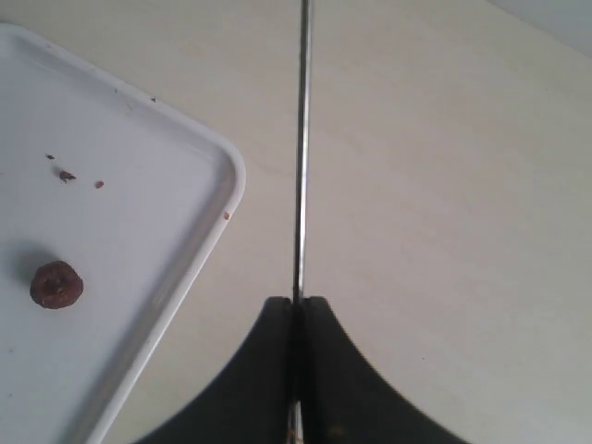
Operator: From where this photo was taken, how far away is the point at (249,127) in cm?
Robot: 28.9 centimeters
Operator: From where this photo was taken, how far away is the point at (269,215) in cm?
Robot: 27.8 centimeters
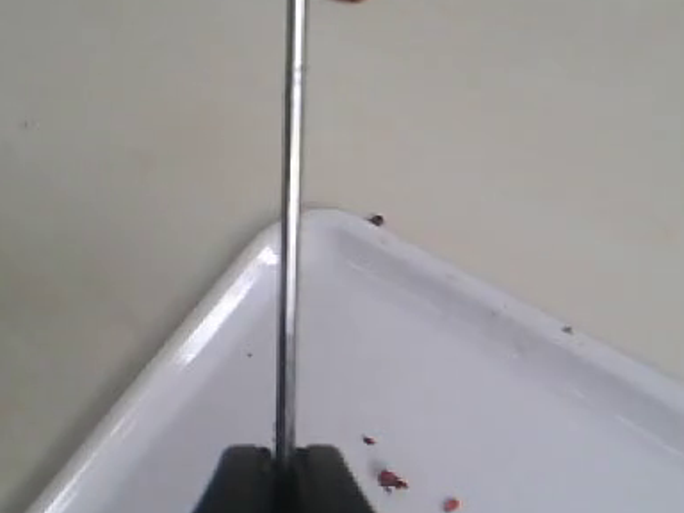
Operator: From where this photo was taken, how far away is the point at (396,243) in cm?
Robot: 29.1 centimeters
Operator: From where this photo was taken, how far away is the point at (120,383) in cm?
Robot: 31.6 centimeters
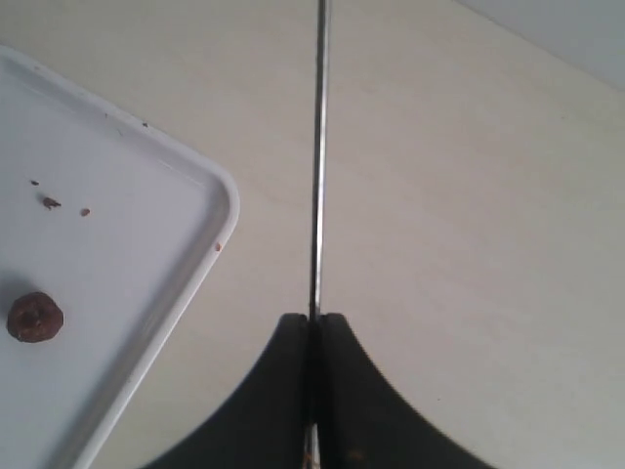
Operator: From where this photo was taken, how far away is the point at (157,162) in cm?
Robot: 28.0 centimeters
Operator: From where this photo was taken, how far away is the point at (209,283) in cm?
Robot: 26.9 centimeters
